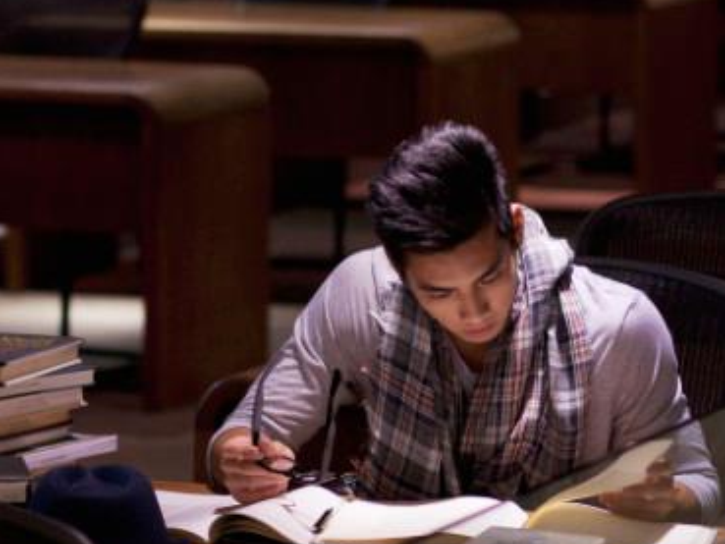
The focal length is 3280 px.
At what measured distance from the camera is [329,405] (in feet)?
14.3

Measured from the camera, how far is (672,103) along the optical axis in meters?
10.3

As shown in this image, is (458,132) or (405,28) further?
(405,28)

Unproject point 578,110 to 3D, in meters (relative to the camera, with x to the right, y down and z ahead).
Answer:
(0.87, -0.65, 13.23)

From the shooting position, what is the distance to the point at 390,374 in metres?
4.21

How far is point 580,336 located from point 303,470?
0.50m

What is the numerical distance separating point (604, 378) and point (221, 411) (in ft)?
2.21

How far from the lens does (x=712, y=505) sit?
9.03ft

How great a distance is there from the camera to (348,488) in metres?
4.27

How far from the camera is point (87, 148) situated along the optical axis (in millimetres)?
7919

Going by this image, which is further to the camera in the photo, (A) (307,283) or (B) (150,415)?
(A) (307,283)

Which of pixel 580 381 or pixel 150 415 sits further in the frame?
pixel 150 415

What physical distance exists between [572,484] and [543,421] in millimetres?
1307

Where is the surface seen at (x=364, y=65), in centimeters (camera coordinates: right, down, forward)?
(1, -56, 885)

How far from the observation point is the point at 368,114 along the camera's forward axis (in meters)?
8.85

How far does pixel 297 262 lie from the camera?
9.91m

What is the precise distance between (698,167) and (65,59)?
2.78 m

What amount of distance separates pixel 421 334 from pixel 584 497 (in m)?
1.35

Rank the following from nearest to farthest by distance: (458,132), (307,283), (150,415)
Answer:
(458,132) → (150,415) → (307,283)

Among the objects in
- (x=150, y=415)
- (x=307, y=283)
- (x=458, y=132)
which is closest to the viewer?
(x=458, y=132)

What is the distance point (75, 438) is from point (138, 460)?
302cm

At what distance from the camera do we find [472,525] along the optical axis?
352cm

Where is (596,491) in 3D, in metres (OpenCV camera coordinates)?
(0.20, 0.19, 2.83)
